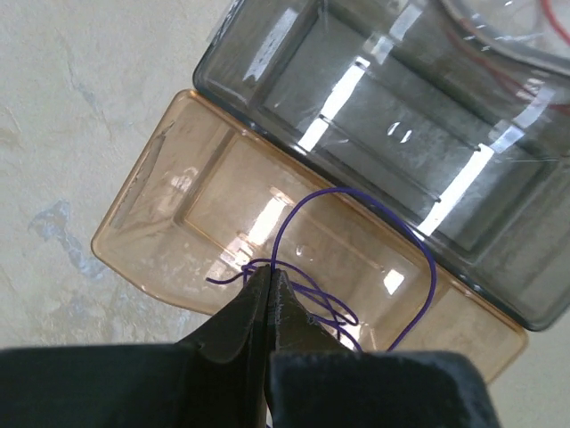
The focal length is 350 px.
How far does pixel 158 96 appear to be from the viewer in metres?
0.197

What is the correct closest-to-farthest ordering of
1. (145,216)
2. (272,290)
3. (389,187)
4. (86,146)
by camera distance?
(272,290), (145,216), (389,187), (86,146)

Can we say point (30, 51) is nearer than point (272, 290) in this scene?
No

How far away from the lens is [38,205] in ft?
0.714

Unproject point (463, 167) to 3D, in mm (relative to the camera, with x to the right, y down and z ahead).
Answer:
(90, -26, 180)

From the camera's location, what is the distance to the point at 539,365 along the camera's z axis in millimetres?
191

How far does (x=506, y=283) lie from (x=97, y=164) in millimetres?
228

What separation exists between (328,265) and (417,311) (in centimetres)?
5.6

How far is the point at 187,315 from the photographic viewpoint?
21.5 centimetres

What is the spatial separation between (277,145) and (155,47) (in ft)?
0.381

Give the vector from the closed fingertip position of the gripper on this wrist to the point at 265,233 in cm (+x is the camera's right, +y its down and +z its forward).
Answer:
(-0.6, -1.5, 5.1)

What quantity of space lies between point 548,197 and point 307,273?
0.132m

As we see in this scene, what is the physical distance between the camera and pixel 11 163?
0.216m

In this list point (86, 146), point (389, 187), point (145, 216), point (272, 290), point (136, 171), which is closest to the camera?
point (272, 290)

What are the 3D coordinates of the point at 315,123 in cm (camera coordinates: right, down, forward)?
(1.3, -5.0, 18.6)

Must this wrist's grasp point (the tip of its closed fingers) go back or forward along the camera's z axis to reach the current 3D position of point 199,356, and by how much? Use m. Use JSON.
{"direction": "back", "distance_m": 0.109}

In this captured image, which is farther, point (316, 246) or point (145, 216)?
point (316, 246)

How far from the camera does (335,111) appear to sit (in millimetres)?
184

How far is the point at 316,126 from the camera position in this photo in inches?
7.32

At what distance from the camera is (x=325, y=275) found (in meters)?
0.199

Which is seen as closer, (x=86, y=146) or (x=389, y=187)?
(x=389, y=187)

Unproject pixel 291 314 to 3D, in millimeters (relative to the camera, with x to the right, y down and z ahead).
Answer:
(0, 26, 93)

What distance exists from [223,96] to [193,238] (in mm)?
93

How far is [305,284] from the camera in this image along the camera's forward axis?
201mm

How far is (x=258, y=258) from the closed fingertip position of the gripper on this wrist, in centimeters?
5.4

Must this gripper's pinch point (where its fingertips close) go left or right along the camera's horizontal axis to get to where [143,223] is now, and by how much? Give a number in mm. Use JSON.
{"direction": "left", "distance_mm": 62}

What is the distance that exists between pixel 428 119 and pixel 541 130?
0.181 ft
